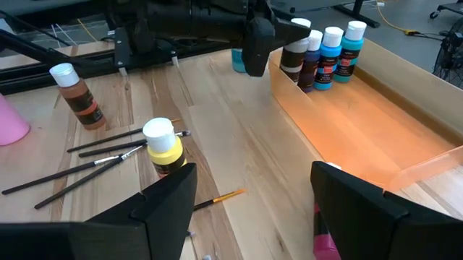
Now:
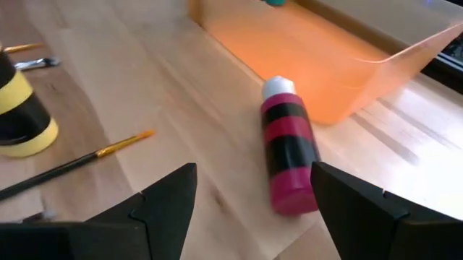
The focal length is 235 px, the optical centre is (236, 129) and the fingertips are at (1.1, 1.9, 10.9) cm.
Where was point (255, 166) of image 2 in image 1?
[307, 225]
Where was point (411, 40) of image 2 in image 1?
out of view
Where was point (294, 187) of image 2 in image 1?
[327, 246]
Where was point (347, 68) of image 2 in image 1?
[375, 171]
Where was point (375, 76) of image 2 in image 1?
[396, 178]
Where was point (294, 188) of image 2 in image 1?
[327, 247]
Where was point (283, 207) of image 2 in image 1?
[319, 257]
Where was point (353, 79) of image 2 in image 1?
[380, 178]
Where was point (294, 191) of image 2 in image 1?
[327, 249]
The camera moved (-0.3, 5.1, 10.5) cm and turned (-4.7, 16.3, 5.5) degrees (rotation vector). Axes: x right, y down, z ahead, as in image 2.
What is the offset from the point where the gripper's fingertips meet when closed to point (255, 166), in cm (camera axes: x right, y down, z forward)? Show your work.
Same point in image 1: (307, 225)
Lens distortion: small
Without the rotation = (307, 225) rotated by (4.7, -16.3, -5.5) degrees = (244, 196)
Shift in y = 196 - 166 = 30 px
Pixels from centre = 196 - 129 = 67 px
Depth = (focal length * move down - pixels from centre * move ahead) / shift = (235 * 5.1 - 67 * 10.5) / 30 = (1198.5 - 703.5) / 30 = 495 / 30 = 16.5 cm
Right of the camera = (x - centre x) * depth / focal length = (255 - 236) * 16.5 / 235 = 1.3 cm
Down from the camera = (y - centre y) * depth / focal length = (166 - 129) * 16.5 / 235 = 2.6 cm
Offset = (right, down, depth) - fingertips = (1.3, 2.6, 16.5) - (1.1, 1.9, 10.9) = (0.2, 0.7, 5.6) cm
Would the fingertips close on that exact spot? no
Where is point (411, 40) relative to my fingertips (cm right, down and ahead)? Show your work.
Same point in image 1: out of view, so can't triangulate
Estimated depth ~ 26.2 cm
Right of the camera ~ 19.8 cm
Down from the camera ~ -10.1 cm
Offset = (right, down, depth) - fingertips = (19.8, -10.1, 26.2) - (1.1, 1.9, 10.9) = (18.7, -12.0, 15.3) cm
Would the fingertips close on that exact spot? no
